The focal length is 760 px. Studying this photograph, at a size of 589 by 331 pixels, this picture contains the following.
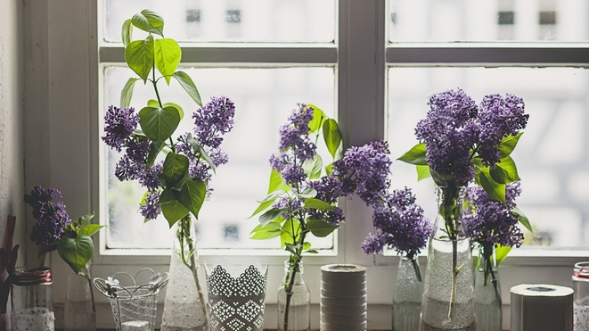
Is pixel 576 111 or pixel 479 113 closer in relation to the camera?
pixel 479 113

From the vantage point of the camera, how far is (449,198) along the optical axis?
163 centimetres

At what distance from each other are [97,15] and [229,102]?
45cm

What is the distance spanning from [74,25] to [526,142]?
3.71 feet

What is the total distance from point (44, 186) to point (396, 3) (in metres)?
0.96

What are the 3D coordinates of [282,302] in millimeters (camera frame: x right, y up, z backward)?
(-28, -308, -1723)

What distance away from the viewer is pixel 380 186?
65.1 inches

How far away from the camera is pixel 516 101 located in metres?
1.55

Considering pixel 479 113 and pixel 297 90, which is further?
pixel 297 90

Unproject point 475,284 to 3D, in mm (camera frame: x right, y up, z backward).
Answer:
(417, -273, -1759)

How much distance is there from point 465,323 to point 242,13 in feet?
2.94

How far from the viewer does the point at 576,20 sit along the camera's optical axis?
186 centimetres

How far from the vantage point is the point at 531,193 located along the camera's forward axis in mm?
1872

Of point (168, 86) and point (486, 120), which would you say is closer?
point (486, 120)

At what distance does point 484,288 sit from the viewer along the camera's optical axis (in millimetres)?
1757

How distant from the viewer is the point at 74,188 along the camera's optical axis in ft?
6.03

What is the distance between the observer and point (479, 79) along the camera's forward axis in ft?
6.09

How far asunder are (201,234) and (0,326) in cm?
50

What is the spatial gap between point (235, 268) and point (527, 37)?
2.95 feet

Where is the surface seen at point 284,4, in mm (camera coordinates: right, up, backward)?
(-24, 394, -1868)

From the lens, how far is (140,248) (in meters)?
1.89
